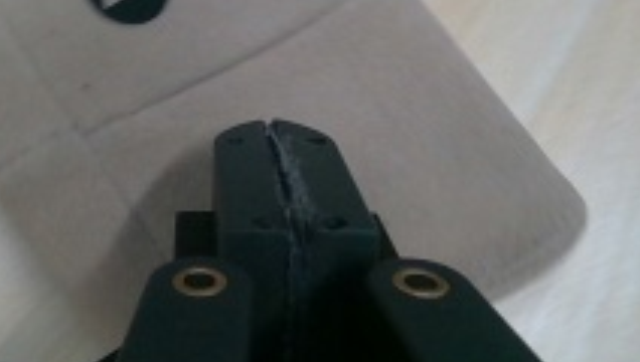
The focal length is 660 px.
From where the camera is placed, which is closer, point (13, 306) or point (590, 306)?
point (13, 306)

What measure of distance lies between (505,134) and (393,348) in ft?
0.250

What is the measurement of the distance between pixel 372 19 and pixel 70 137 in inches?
2.43

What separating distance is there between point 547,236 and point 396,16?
1.94 inches

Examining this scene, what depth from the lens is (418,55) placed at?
12.6cm

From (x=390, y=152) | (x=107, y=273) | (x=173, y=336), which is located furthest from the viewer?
(x=390, y=152)

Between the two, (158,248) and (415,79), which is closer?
(158,248)

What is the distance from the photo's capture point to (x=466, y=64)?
13.7cm

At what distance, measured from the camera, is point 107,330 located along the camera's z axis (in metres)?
0.096

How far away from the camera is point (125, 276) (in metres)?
0.095

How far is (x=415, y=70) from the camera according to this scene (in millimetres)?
125

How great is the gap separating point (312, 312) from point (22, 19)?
71 millimetres

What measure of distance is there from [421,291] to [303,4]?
2.80 inches

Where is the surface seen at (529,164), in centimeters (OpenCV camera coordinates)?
(3.8, -0.3, 12.8)

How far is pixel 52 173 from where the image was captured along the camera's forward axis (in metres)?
0.100

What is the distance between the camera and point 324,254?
3.02 inches

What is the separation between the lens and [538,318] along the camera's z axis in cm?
12.4

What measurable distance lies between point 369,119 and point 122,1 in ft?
0.161

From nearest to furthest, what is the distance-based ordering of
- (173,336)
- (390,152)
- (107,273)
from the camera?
(173,336) → (107,273) → (390,152)

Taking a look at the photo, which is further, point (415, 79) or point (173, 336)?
point (415, 79)

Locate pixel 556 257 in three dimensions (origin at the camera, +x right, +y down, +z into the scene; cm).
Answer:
(4.3, 1.4, 13.0)

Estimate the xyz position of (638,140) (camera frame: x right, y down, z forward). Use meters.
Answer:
(0.065, -0.009, 0.147)

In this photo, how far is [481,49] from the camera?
144 millimetres
